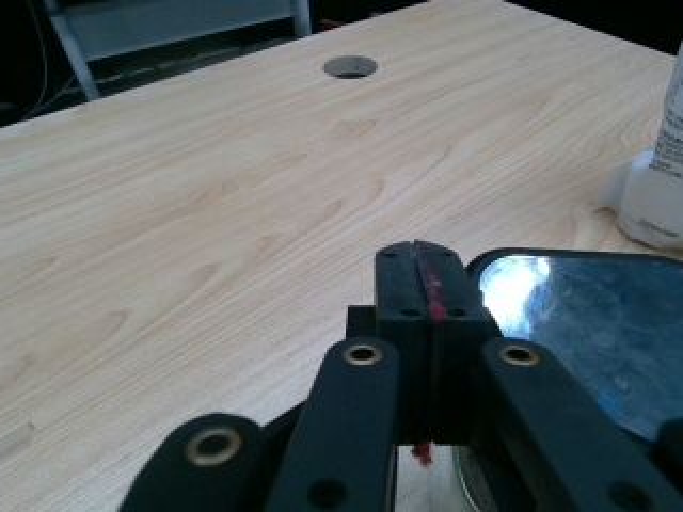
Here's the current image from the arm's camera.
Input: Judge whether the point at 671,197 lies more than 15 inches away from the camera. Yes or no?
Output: no
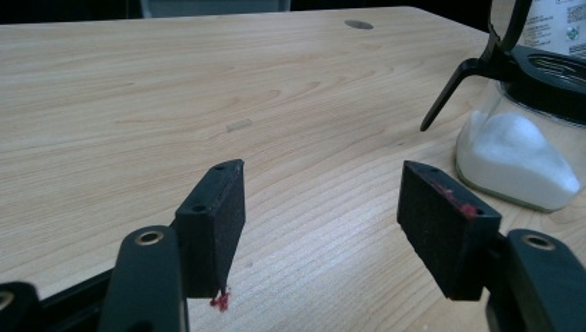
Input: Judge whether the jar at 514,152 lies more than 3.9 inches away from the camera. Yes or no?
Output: yes
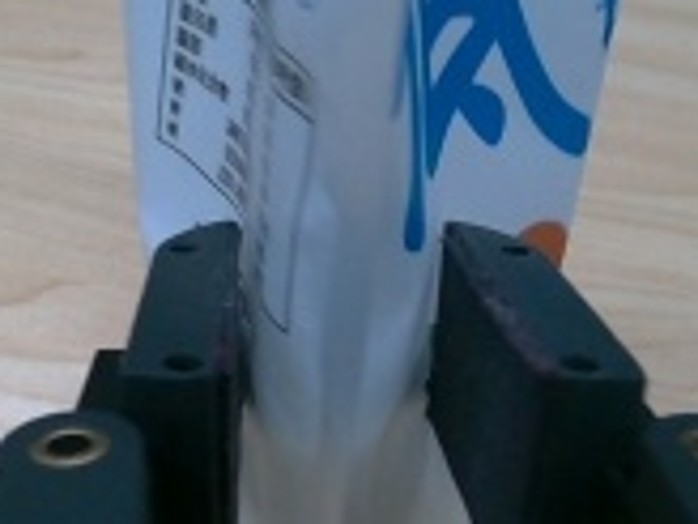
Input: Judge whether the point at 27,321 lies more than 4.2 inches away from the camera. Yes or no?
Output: yes
